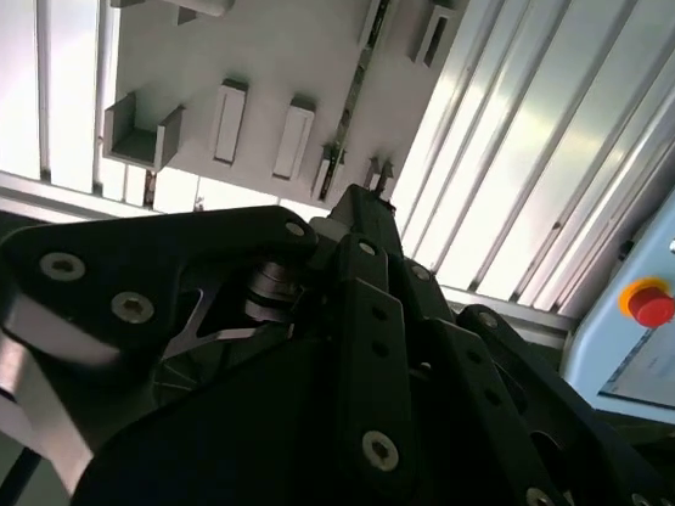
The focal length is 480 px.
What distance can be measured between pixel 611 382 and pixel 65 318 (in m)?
0.466

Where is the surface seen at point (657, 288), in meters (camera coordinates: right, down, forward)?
(0.239, 0.027, 0.360)

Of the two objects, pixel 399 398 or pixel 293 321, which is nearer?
pixel 399 398

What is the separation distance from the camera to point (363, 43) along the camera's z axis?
28.6cm

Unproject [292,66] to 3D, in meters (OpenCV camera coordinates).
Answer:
(-0.030, -0.123, 0.313)

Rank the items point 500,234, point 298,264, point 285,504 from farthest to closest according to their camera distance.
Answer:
point 500,234 > point 298,264 > point 285,504

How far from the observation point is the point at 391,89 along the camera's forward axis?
0.321 metres

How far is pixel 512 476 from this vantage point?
0.069 meters

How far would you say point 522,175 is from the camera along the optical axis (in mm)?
364

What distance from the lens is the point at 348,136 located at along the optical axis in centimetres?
33.9

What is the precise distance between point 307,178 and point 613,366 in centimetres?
30.6

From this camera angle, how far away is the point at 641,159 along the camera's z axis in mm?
355

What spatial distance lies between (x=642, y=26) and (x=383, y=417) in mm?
348

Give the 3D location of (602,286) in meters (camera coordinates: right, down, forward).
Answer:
(0.228, 0.029, 0.415)

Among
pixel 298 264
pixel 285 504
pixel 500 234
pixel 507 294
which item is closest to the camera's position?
pixel 285 504

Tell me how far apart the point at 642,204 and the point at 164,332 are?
0.404 metres

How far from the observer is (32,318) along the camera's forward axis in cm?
6.7

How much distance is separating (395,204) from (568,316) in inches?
7.75

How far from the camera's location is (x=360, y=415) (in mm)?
68

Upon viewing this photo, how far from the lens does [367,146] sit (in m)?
0.343

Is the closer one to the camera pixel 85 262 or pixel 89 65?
pixel 85 262

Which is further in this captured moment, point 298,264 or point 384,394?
point 298,264

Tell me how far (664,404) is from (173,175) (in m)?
0.479
